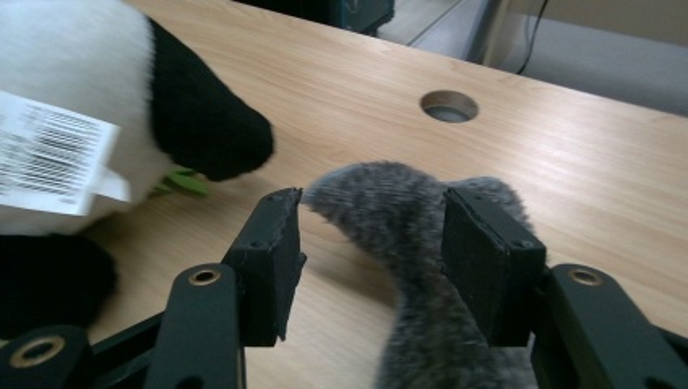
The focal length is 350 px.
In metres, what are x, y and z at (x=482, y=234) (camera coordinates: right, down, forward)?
(0.031, 0.009, 0.079)

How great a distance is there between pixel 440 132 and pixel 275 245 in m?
0.230

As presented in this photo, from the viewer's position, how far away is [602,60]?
5.314 feet

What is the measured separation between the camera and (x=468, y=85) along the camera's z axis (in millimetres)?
324

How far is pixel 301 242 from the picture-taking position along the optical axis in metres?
0.206

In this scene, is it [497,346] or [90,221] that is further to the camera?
[90,221]

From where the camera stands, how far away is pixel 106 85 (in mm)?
141

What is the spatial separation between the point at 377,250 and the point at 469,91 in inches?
8.62

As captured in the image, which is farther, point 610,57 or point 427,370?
point 610,57

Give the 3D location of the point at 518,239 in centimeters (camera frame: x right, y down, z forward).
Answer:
(3.6, 0.9, 7.3)

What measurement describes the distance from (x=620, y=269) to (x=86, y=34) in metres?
0.279

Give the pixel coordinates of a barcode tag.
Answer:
[49, 153]

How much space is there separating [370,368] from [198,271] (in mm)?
118

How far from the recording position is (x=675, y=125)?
280 millimetres

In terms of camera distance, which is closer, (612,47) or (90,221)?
(90,221)

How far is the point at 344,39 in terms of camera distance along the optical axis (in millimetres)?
389

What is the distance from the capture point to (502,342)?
7.5 cm

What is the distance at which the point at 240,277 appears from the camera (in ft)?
0.233
